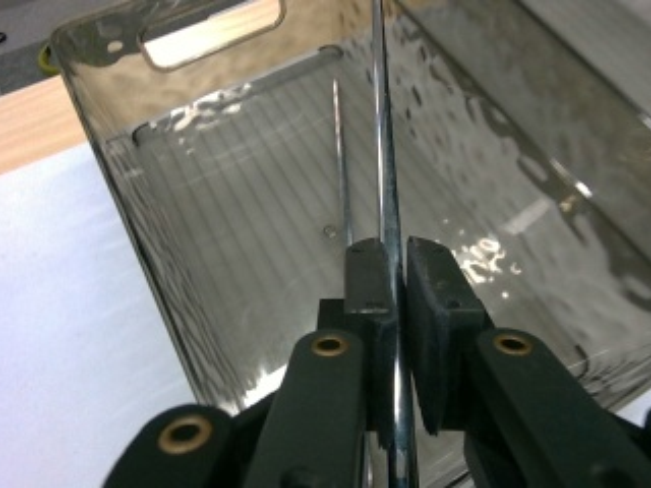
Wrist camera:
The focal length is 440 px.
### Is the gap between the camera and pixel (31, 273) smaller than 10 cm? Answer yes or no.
no

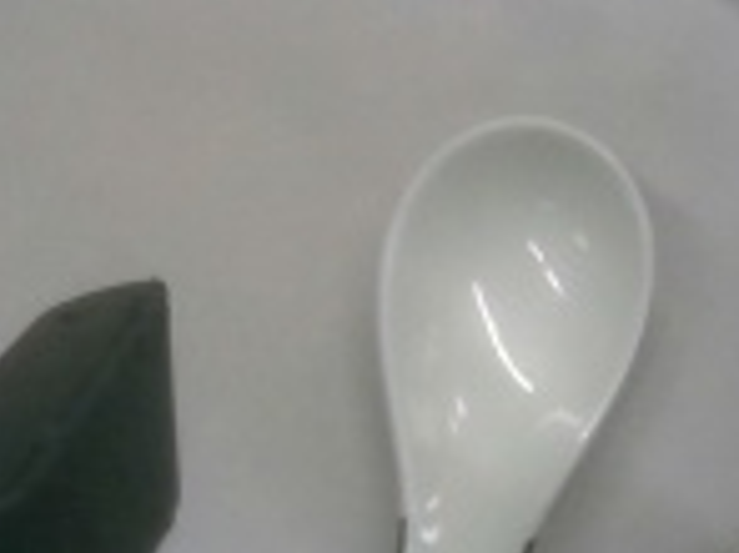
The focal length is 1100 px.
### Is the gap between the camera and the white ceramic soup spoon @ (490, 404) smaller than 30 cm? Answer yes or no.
yes

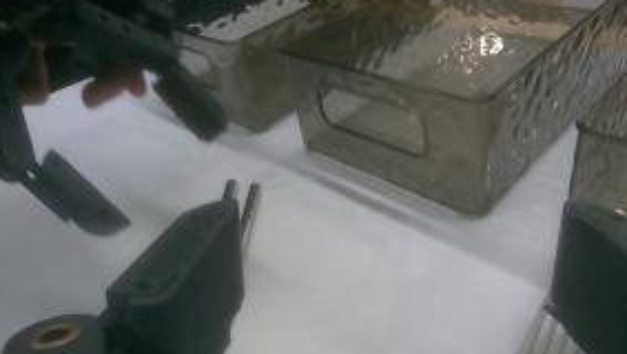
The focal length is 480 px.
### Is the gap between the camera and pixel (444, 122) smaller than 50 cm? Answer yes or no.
yes

